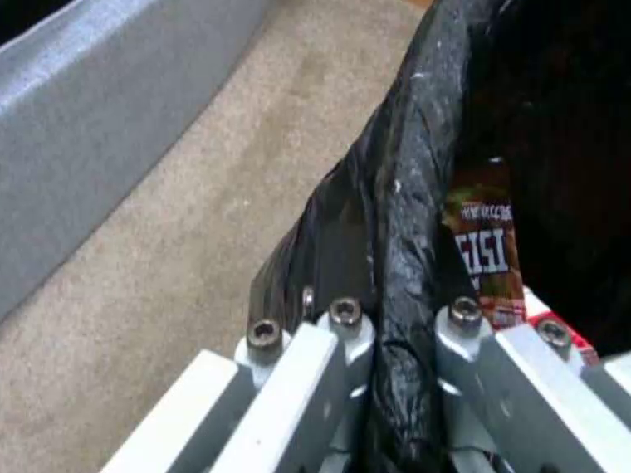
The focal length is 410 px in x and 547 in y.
What's farther from the viewpoint: point (146, 73) or point (522, 142)? point (146, 73)
What's farther from the viewpoint: point (299, 421) or point (138, 74)? point (138, 74)
What's farther from the viewpoint: point (156, 362) or point (315, 128)? point (315, 128)
Please verify whether the lens is less than 26 centimeters from point (72, 246). no
how far is point (156, 362) from point (138, 74) in real life
Roughly is fine. 24 centimeters
